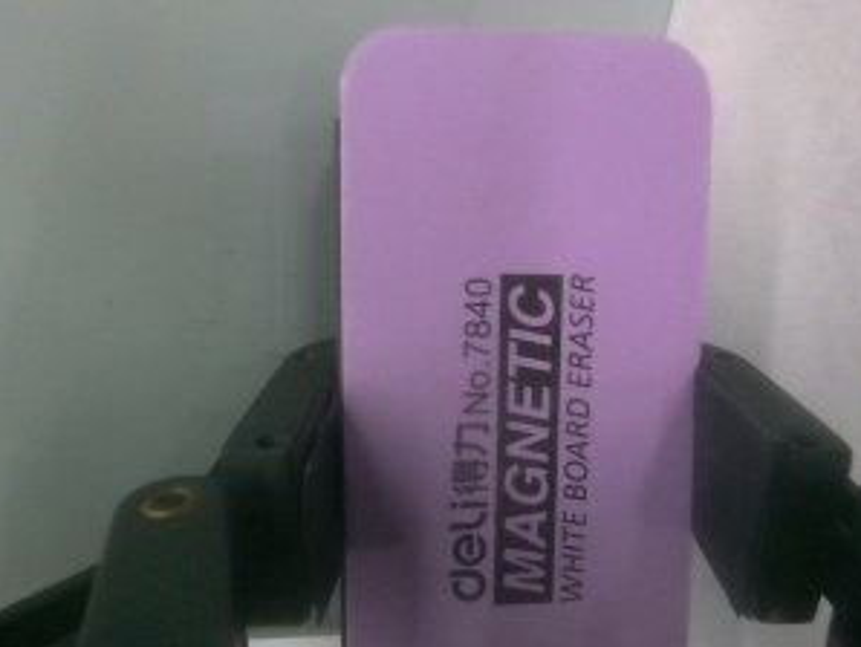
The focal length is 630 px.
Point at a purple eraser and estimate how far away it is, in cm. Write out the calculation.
Pixel: (527, 137)
Endpoints: (342, 361), (694, 361)
Span in pixels = 694 − 342 = 352 px
Actual span ≈ 4.7 cm
Depth = focal length × actual span / span in pixels = 630 × 4.7 / 352 = 8.4 cm
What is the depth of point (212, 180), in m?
0.17
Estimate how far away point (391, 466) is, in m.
0.08
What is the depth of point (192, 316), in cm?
16.9
